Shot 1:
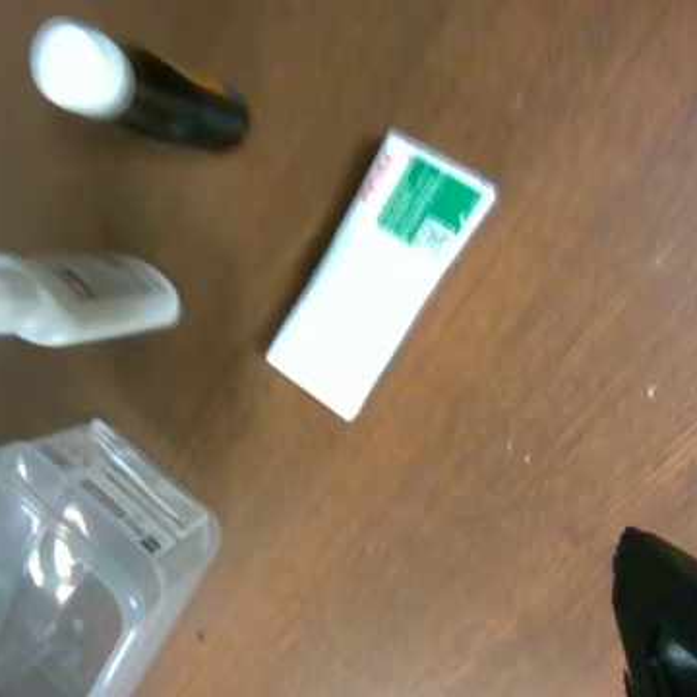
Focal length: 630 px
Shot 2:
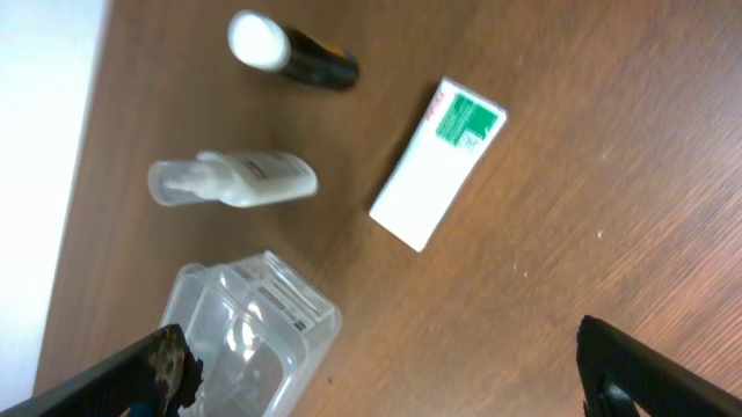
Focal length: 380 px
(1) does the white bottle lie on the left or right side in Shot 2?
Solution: left
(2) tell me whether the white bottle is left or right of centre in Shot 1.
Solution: left
